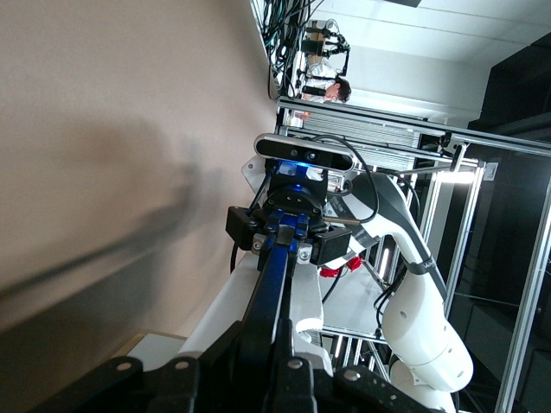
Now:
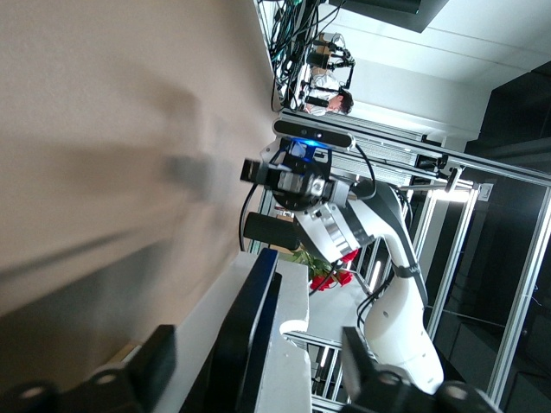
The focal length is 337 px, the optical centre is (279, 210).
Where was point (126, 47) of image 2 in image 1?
[110, 15]
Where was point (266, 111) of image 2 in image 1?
[264, 99]
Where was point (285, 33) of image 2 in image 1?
[277, 15]
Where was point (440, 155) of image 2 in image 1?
[443, 133]
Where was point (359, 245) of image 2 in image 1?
moved
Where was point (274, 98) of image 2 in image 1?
[271, 86]
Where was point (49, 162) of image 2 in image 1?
[36, 133]
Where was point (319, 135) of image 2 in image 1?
moved
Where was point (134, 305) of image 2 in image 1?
[141, 293]
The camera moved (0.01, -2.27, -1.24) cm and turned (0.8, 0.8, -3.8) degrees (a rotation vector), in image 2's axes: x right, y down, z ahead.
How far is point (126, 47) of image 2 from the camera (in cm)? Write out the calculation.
Match in image 1: (110, 15)
Lens distortion: small
Corrected for the turn = (110, 15) rotated by (-0.8, -0.8, 3.8) degrees = (119, 9)
Parallax in y = 9 - 47 = -38 px
Pixels from centre = 9 - 210 = -201 px
Depth = (focal length × move down - pixels from centre × move ahead) / parallax = (337 × (-2.27) - (-201) × (-1.24)) / (-38) = (-764.99 - 249.24) / (-38) = -1014.23 / (-38) = 26.7 cm
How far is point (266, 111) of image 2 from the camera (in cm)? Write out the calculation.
Match in image 1: (264, 99)
Lens distortion: small
Corrected for the turn = (264, 99) rotated by (-0.8, -0.8, 3.8) degrees = (267, 103)
Parallax in y = 103 - 111 = -8 px, too small to triangulate
Estimated depth ≈ 103.4 cm
